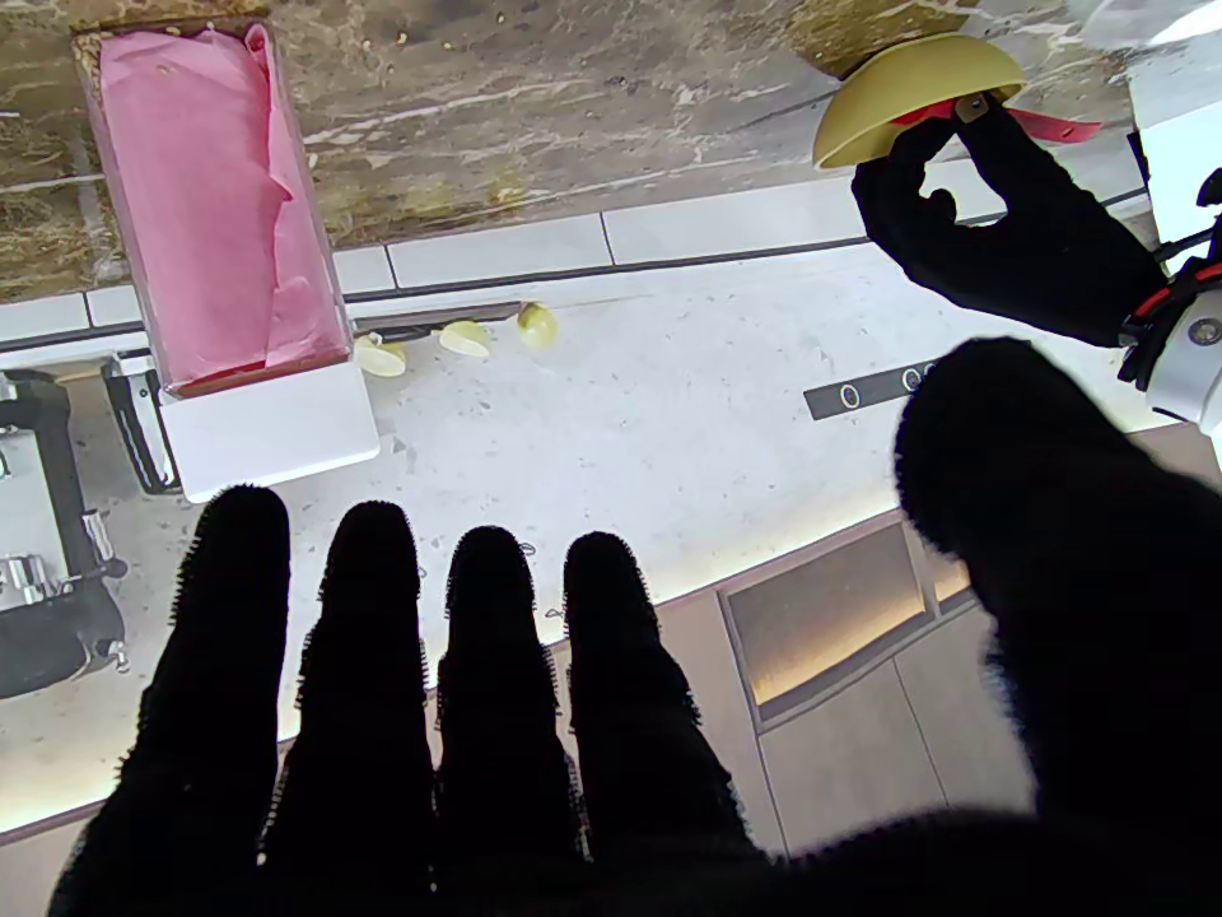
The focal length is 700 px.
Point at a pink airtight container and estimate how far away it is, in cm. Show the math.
Location: (196, 131)
Edge pixels: (120, 226), (309, 176)
Size in pixels = sqrt((309 - 120)^2 + (226 - 176)^2) = 196 px
True size ≈ 5.6 cm
Depth = focal length * true size / size in pixels = 700 * 5.6 / 196 = 20.0 cm
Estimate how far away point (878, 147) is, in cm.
39.6
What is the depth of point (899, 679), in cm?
75.9
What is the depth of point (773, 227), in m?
0.783
